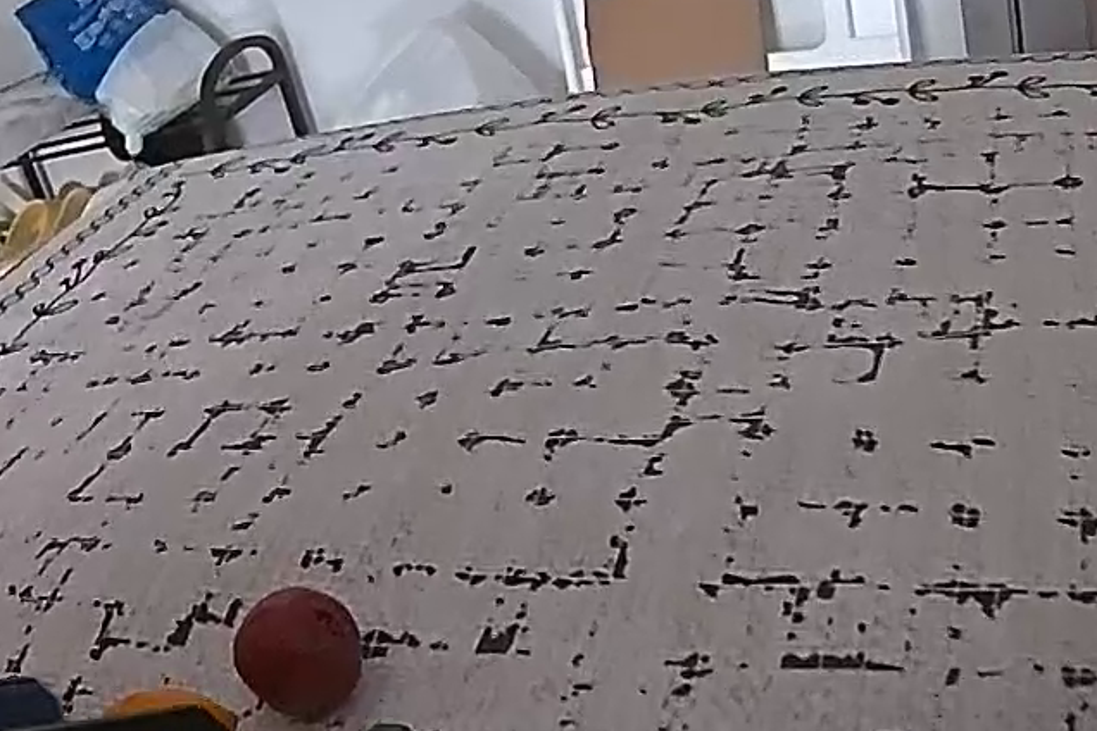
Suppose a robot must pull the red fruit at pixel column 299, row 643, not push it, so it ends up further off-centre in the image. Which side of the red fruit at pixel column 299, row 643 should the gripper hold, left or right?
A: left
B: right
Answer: A
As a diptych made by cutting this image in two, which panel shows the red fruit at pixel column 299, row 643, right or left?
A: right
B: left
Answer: B
